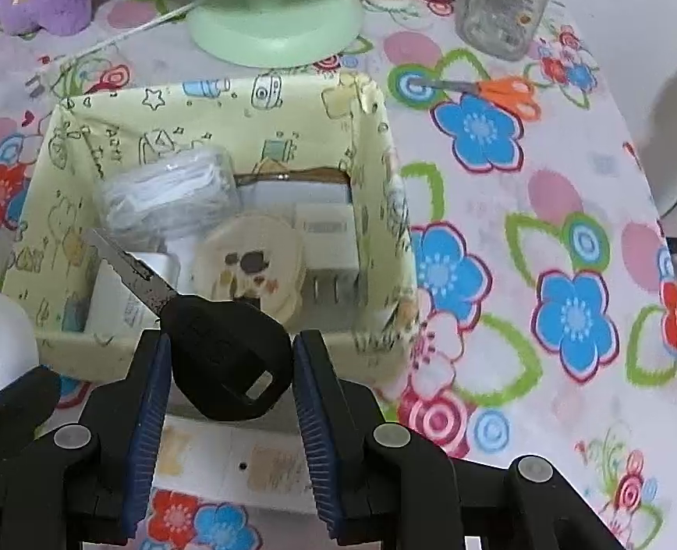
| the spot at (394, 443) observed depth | 80 mm |
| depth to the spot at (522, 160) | 375 mm |
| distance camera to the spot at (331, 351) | 198 mm |
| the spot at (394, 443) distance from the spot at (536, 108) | 408 mm |
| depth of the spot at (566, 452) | 284 mm |
